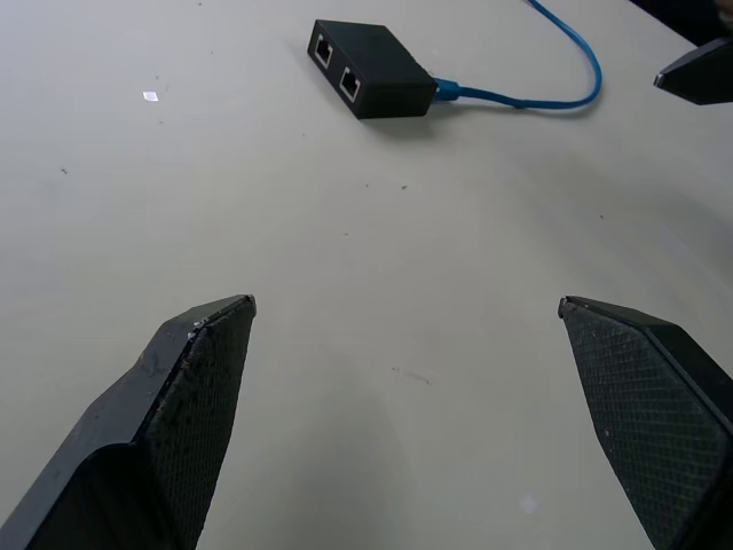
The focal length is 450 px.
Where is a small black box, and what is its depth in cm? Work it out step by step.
Pixel: (370, 69)
Edges: (325, 21), (411, 116)
Apparent span = sqrt((411 - 325)^2 + (116 - 21)^2) = 128 px
Actual span ≈ 6.4 cm
Distance from the camera = focal length * actual span / apparent span = 450 * 6.4 / 128 = 22.5 cm
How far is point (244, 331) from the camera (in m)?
0.10
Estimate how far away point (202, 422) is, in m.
0.07
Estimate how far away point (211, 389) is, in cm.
7.6
